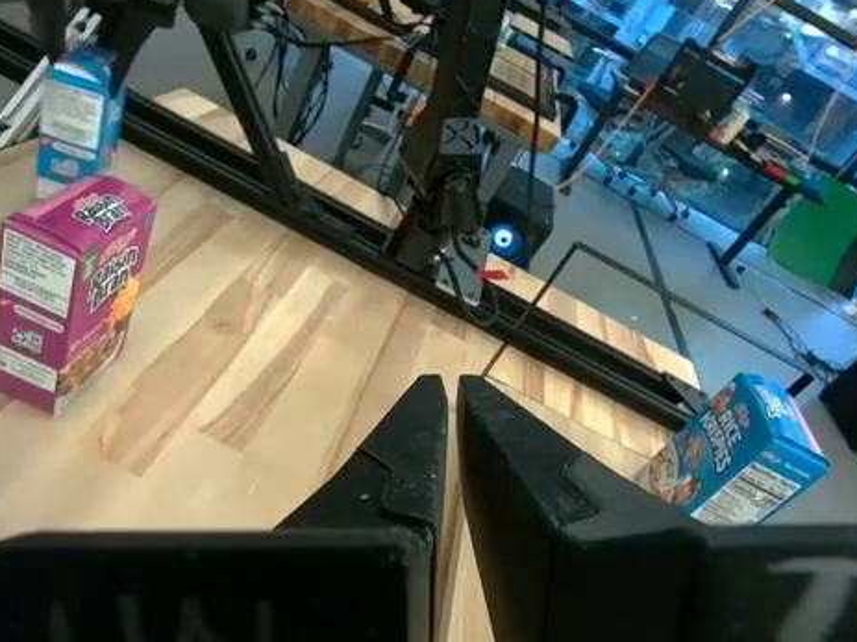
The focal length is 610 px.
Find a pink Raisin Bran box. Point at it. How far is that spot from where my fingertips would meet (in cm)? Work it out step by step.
Where the fingertips would meet: at (464, 408), depth ≈ 10.9 cm
Pink Raisin Bran box: at (78, 235), depth ≈ 29.6 cm
Ahead = object depth - fingertip depth = 29.6 - 10.9 = 18.7 cm
Right of the fingertips ≈ -17.2 cm
Down from the fingertips ≈ -5.3 cm
Straight-line distance = √(ahead² + right² + down²) = √(18.7² + (-17.2)² + (-5.3)²) = 26.0 cm
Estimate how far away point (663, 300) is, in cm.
335.2
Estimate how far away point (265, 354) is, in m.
0.47
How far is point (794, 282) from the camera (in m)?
4.17
